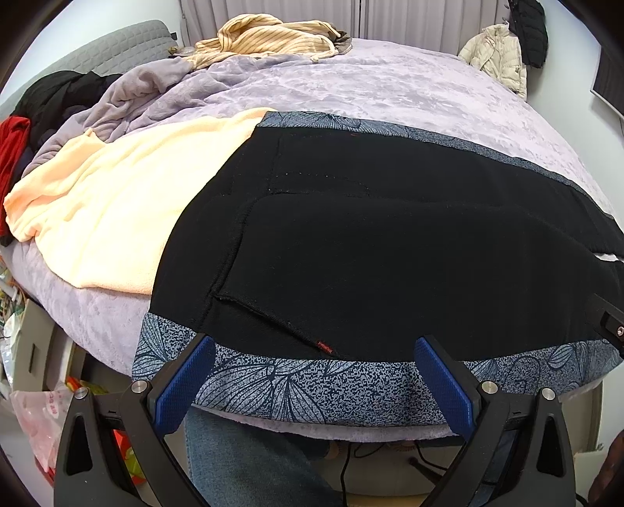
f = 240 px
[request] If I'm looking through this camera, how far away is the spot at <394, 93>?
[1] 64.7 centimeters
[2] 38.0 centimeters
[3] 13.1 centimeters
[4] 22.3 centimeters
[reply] 2
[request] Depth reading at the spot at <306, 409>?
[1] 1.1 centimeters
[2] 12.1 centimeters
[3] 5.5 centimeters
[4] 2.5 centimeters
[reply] 2
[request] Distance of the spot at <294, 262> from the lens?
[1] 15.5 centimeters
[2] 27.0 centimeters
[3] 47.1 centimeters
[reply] 1
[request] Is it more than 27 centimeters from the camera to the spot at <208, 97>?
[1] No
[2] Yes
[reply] 2
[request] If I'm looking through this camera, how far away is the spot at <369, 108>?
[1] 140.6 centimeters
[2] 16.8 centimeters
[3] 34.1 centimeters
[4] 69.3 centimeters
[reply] 3
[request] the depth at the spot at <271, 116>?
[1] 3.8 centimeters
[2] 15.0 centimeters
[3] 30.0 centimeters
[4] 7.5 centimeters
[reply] 3
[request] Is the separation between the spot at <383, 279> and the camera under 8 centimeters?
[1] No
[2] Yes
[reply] 1
